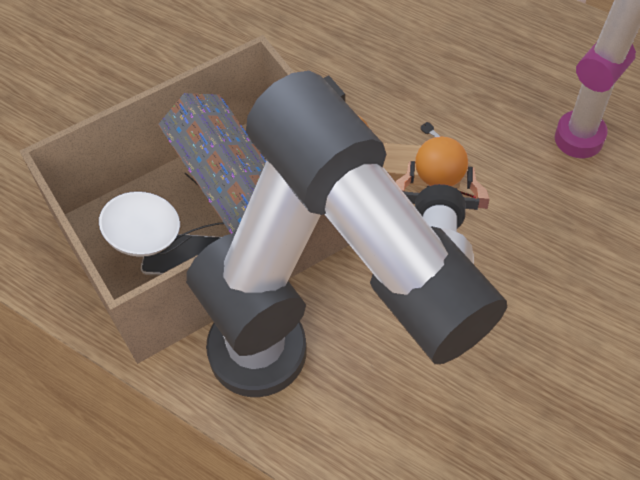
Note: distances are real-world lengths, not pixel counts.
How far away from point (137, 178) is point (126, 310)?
1.141 ft

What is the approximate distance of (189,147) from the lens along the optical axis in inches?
49.13

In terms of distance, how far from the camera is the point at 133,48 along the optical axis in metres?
1.61

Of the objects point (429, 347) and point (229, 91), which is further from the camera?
point (229, 91)

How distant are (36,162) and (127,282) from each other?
219 mm

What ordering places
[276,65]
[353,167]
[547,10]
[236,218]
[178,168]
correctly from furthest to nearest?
1. [547,10]
2. [178,168]
3. [276,65]
4. [236,218]
5. [353,167]

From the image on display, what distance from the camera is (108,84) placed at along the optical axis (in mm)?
1564

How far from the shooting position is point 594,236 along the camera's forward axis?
137.7 centimetres

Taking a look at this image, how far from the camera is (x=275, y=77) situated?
4.588ft

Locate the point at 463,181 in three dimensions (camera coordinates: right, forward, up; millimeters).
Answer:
(228, 1437, 93)

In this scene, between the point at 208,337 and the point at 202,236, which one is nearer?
the point at 208,337

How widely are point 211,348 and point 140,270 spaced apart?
0.19 metres

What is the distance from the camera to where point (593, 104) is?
136.2cm

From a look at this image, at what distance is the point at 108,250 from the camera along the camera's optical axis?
4.545 ft

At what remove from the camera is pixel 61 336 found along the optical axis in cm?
131.5

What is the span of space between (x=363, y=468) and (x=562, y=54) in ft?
2.66

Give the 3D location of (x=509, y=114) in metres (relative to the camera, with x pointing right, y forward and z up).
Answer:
(0.315, 1.505, 0.209)

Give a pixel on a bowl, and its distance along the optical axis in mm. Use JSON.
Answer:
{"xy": [139, 223], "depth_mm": 1330}
